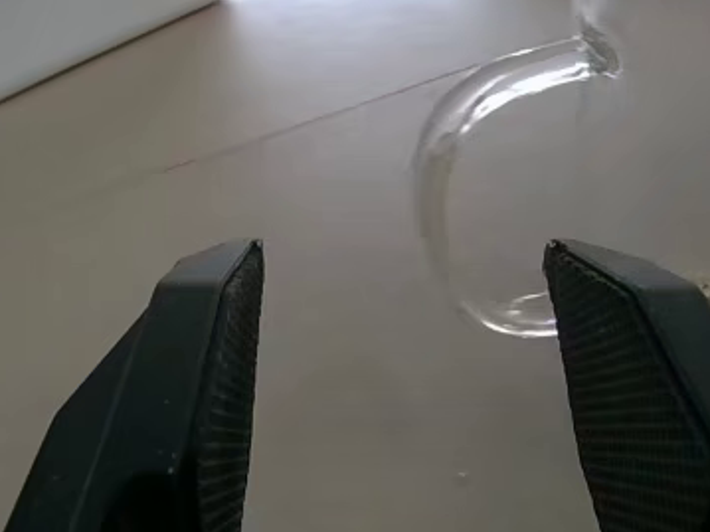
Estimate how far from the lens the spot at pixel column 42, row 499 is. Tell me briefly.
Maybe 6.1 centimetres.
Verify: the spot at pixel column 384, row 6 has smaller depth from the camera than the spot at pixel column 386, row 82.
no
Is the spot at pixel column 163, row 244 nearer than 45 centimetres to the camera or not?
yes
